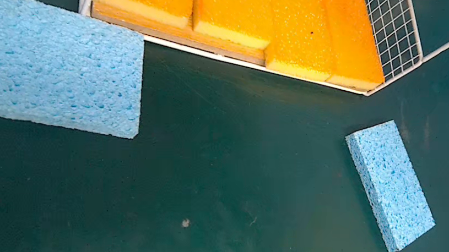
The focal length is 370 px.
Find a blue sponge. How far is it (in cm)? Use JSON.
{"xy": [16, 59], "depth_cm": 22.0}
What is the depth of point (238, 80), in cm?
32.6
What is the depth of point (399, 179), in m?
0.39
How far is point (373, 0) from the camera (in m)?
0.43
